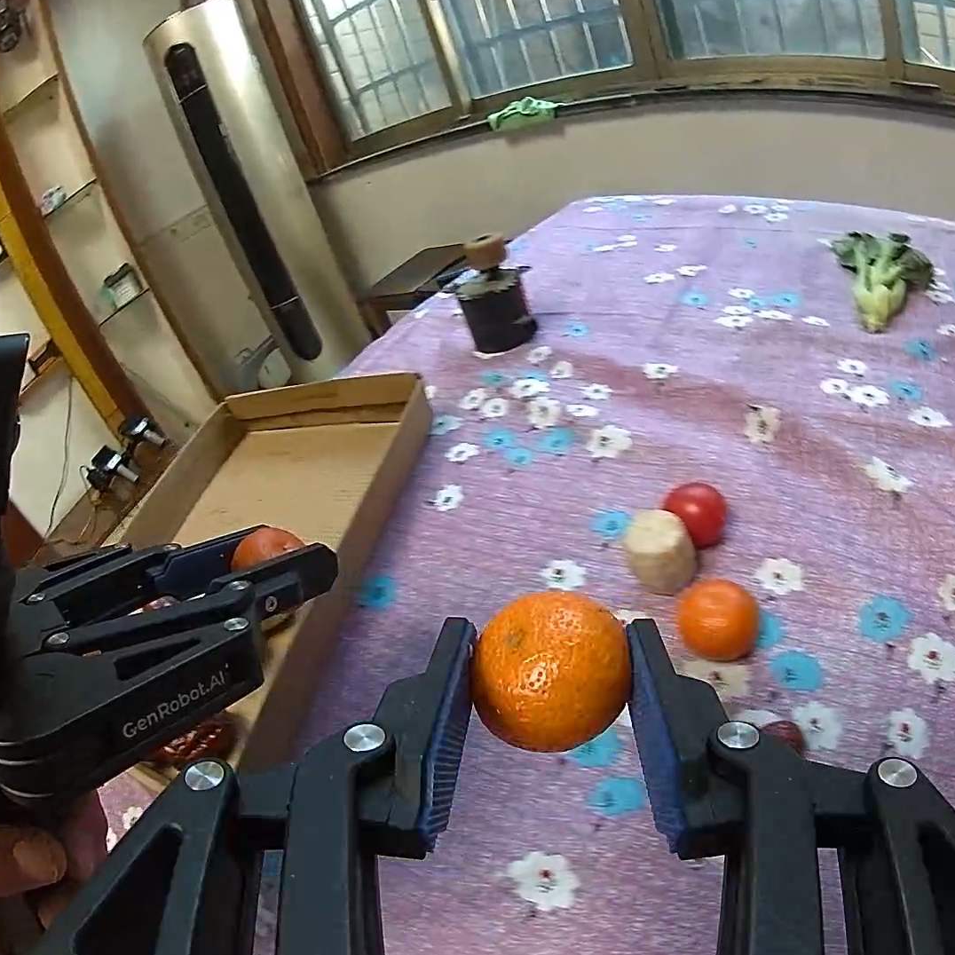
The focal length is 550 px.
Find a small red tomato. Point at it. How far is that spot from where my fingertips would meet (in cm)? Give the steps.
Where the fingertips would meet: at (550, 644), depth ≈ 12.9 cm
Small red tomato: at (701, 509), depth ≈ 24.4 cm
Forward = object depth - fingertip depth = 24.4 - 12.9 = 11.5 cm
Right of the fingertips ≈ 7.0 cm
Down from the fingertips ≈ -3.0 cm
Straight-line distance = √(forward² + right² + down²) = √(11.5² + 7.0² + (-3.0)²) = 13.8 cm
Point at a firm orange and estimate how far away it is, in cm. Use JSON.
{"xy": [554, 657], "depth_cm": 10.3}
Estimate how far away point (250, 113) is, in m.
1.33
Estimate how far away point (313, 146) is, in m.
1.65
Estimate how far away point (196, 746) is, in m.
0.21
